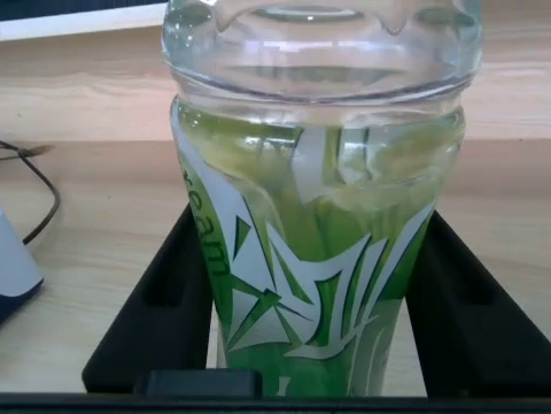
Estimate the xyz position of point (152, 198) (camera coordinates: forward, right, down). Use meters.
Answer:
(0.401, -0.131, -0.009)

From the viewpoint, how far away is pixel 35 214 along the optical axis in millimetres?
397

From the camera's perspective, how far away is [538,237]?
286mm

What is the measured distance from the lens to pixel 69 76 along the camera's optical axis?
540 mm

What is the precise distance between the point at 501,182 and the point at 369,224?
13.66 inches

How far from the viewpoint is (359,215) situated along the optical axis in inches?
2.97

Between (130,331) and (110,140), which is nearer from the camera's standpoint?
(130,331)

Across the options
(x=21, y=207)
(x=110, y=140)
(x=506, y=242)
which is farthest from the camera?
(x=110, y=140)

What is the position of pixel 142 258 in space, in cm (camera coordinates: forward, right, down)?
(31.2, -11.0, 4.2)

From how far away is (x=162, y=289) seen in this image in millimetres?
87

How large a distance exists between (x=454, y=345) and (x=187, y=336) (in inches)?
2.11

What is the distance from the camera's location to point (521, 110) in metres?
0.414

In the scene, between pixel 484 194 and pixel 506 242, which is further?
pixel 484 194

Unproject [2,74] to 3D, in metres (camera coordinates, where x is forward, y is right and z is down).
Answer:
(0.562, -0.408, -0.199)

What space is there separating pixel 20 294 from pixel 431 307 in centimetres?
29.2

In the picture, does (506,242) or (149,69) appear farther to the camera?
(149,69)

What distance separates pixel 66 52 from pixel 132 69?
0.334 ft

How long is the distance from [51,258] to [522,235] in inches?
15.38

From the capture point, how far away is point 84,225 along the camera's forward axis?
366mm

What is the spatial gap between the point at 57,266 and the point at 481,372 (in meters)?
0.332

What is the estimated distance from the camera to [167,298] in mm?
86

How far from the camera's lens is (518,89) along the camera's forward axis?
403 millimetres

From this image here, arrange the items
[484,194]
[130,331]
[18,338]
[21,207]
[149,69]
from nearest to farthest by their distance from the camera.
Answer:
[130,331], [18,338], [484,194], [21,207], [149,69]
